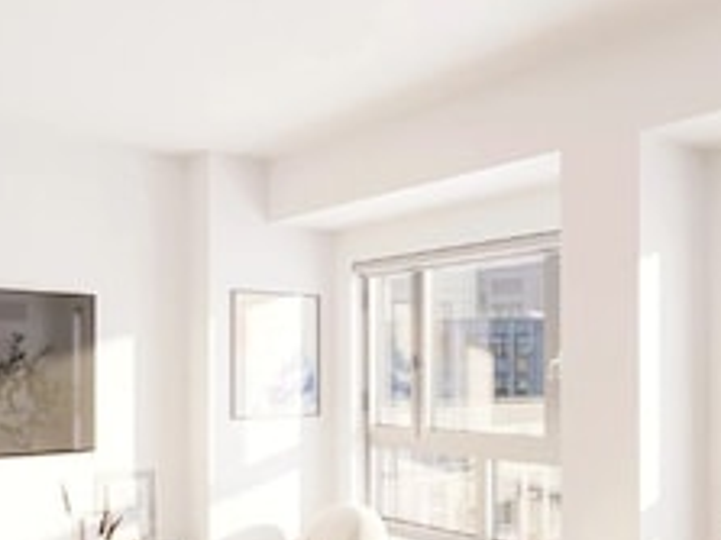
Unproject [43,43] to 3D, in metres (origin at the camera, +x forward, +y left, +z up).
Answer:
(3.89, 1.15, 0.84)

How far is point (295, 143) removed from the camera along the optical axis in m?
5.32

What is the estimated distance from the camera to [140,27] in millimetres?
3654

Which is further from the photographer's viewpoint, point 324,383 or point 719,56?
point 324,383

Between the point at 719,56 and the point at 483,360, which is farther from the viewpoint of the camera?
the point at 483,360

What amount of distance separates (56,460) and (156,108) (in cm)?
197

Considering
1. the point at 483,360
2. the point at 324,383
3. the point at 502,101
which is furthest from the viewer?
the point at 324,383

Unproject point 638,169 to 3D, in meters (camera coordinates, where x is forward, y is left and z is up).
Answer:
(3.32, -1.04, 0.37)

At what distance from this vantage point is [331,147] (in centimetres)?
519

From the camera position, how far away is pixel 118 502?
5331 mm

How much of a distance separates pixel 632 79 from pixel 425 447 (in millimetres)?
2657

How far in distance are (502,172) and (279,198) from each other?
1.90 m

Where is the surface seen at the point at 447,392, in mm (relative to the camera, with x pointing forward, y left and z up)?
(5200, -516, -706)

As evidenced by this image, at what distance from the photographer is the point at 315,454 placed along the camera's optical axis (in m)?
5.86

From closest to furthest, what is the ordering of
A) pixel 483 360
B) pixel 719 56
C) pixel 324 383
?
pixel 719 56, pixel 483 360, pixel 324 383

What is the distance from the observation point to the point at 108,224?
5.53 metres

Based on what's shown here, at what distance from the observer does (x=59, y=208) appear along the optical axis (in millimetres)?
5402

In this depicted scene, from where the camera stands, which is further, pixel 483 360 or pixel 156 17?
pixel 483 360

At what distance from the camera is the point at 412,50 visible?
369 cm

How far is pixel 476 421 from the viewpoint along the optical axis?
497 centimetres

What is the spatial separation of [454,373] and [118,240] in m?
2.03

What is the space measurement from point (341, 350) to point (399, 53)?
2.55m

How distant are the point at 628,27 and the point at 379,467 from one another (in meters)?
3.32
